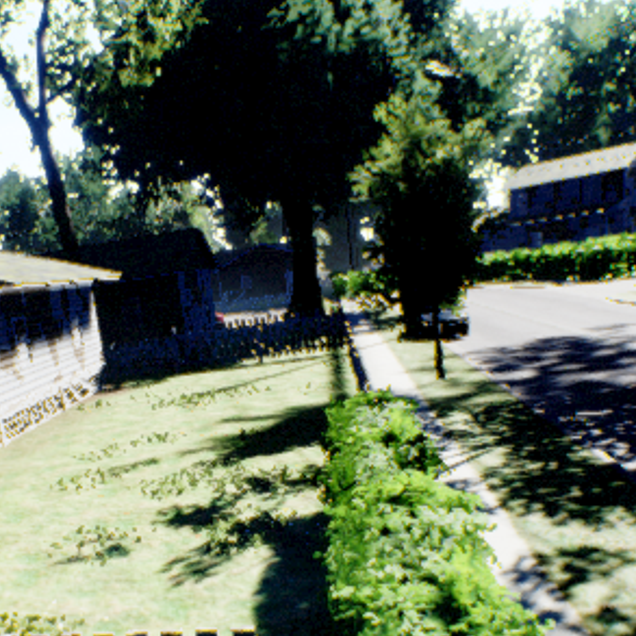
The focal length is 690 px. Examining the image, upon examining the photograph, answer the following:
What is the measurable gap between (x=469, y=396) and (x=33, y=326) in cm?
1361

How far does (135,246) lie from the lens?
3845 centimetres

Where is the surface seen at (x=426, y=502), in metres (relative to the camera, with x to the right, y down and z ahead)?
(0.94, 1.67, 6.30)

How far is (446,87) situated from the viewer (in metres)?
48.5

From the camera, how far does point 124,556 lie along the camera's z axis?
9.72m

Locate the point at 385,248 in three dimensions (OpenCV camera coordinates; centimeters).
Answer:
(159, -164, 1930)

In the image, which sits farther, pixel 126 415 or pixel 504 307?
pixel 504 307

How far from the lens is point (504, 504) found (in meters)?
10.5

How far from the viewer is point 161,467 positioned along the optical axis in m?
14.7

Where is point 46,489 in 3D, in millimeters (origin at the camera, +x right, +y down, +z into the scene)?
(-5777, 3642, 13760)

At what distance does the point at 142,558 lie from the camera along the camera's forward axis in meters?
9.58

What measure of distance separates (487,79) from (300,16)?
12.1m

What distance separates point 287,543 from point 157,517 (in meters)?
2.81

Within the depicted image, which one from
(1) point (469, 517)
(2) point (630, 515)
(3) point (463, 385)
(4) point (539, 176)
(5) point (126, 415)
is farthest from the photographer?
(4) point (539, 176)

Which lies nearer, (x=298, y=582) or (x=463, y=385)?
(x=298, y=582)

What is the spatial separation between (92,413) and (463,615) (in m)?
20.2

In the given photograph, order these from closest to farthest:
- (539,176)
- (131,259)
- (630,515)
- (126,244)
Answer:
(630,515) → (131,259) → (126,244) → (539,176)

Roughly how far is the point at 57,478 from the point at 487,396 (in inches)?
416

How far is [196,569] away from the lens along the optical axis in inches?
357

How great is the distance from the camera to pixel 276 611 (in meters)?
7.76

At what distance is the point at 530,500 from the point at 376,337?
912 inches

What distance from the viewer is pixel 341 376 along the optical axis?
24.2 metres

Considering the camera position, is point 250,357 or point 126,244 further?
point 126,244
